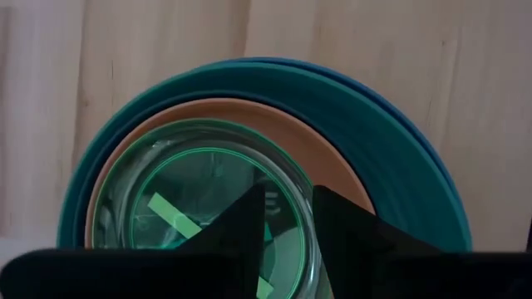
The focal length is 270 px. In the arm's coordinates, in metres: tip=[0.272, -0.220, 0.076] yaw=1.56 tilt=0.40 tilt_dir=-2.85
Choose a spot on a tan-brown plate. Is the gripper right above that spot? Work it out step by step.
Tan-brown plate: at (311, 150)
Spot straight below the gripper: (297, 183)
Gap right in the picture ≈ 0.009 m
Gap up in the picture ≈ 0.021 m
Picture right, in the arm's axes = (cos(yaw), sin(yaw)) = (cos(1.56), sin(1.56)) = (0.011, 1.000)
Picture up, in the arm's axes = (-sin(yaw), cos(yaw)) = (-1.000, 0.011)
Move = gap right × picture right + gap up × picture up = 0.009 × (0.011, 1.000) + 0.021 × (-1.000, 0.011) = (-0.021, 0.009) m
Goal = tip + move = (0.272, -0.220) + (-0.021, 0.009) = (0.251, -0.211) m
Length of the move = √((-0.021)² + 0.009²) = 0.023 m
Lined up (within 0.02 m)? 0.023 ≥ 0.02, so no
